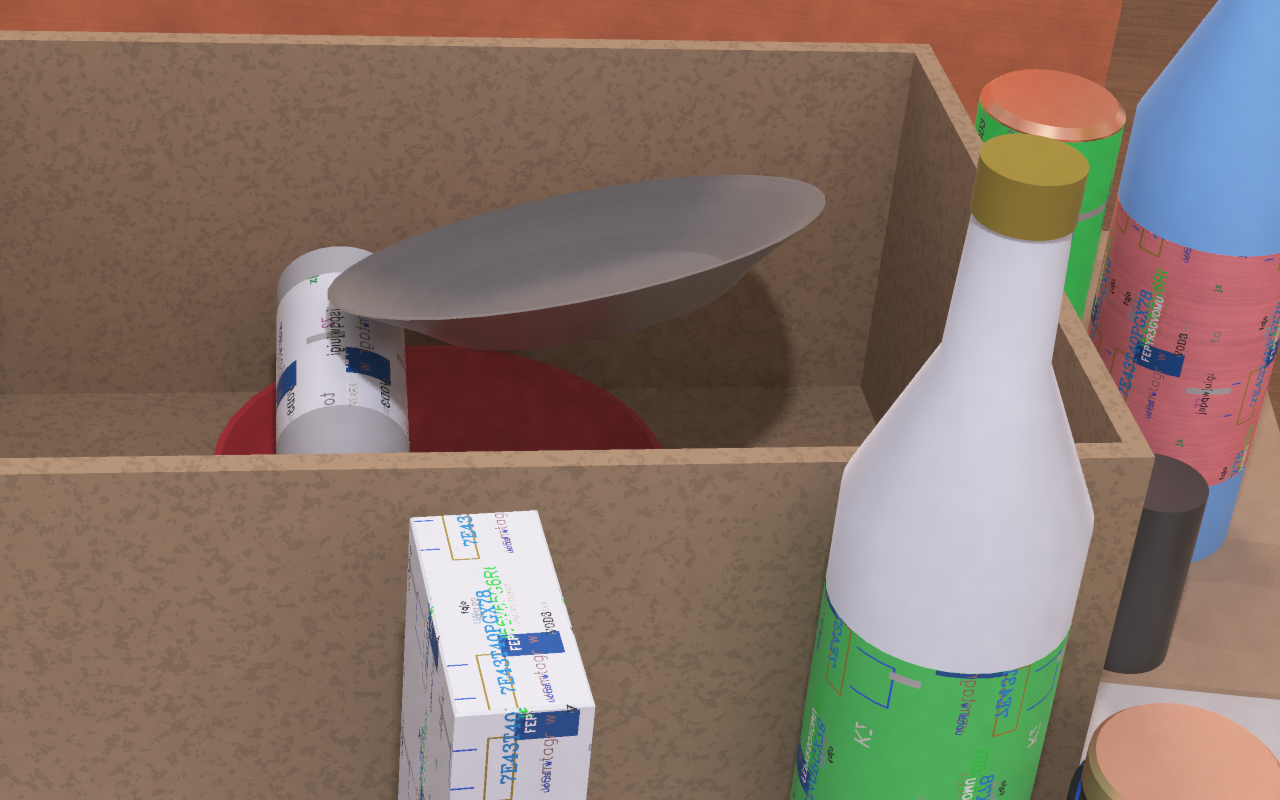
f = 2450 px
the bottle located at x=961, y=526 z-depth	700mm
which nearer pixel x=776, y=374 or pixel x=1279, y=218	Pixel x=1279, y=218
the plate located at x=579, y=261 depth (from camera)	979mm
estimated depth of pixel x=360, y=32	1510mm
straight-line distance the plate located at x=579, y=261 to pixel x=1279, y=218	272mm
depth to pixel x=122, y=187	1004mm
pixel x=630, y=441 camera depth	1007mm
